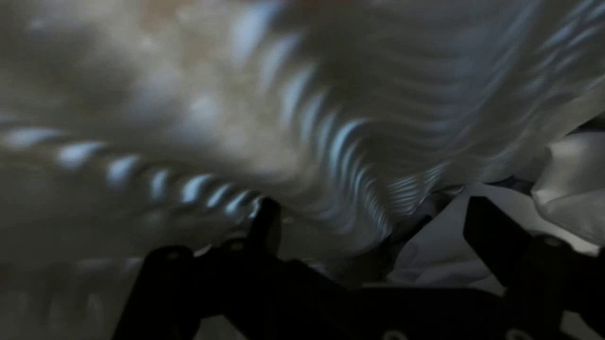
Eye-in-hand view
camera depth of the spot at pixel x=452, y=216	11.6 inches
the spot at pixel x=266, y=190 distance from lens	5.7 inches
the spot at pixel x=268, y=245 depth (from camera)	4.9 inches
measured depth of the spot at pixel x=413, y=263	11.9 inches
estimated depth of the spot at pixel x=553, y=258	4.1 inches
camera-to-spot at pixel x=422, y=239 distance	11.9 inches
